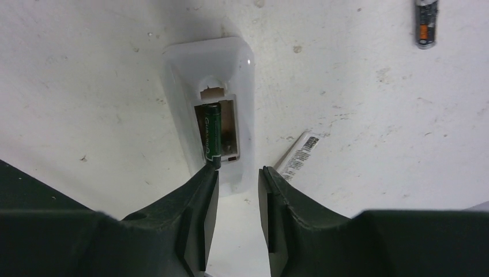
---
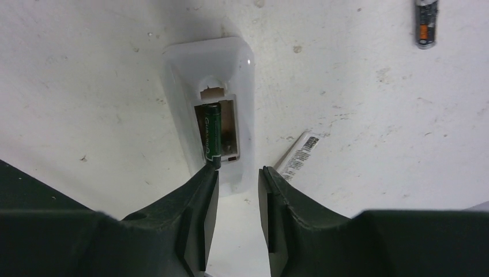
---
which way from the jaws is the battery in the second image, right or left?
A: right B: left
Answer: A
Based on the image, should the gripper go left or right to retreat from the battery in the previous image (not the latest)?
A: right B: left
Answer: B
